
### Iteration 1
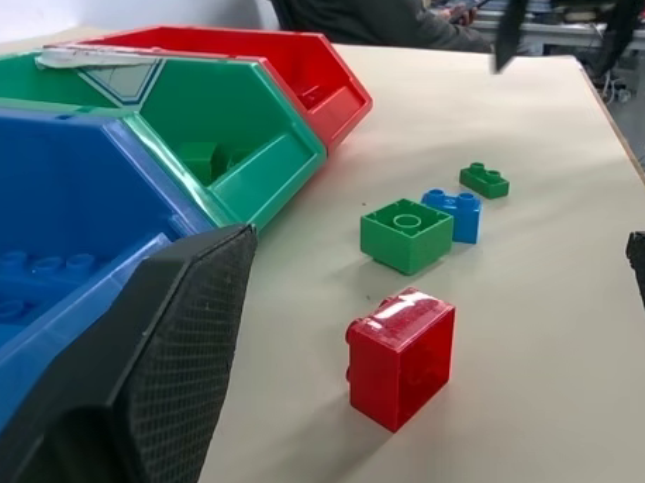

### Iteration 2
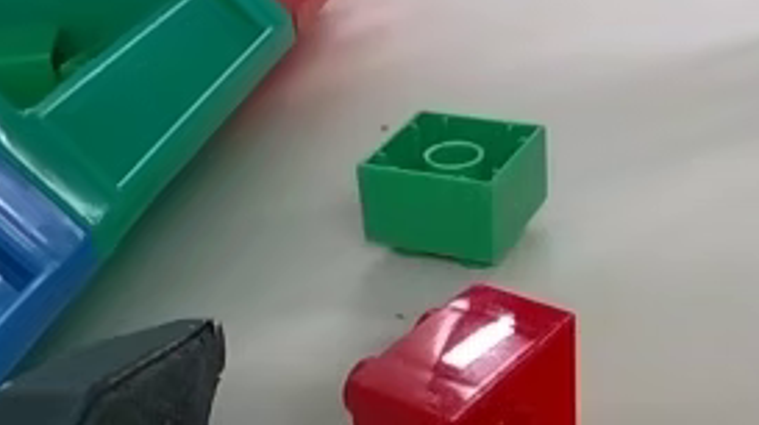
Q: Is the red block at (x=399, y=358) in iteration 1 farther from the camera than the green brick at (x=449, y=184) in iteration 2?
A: No.
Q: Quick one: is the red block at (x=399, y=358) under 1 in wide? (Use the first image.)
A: No.
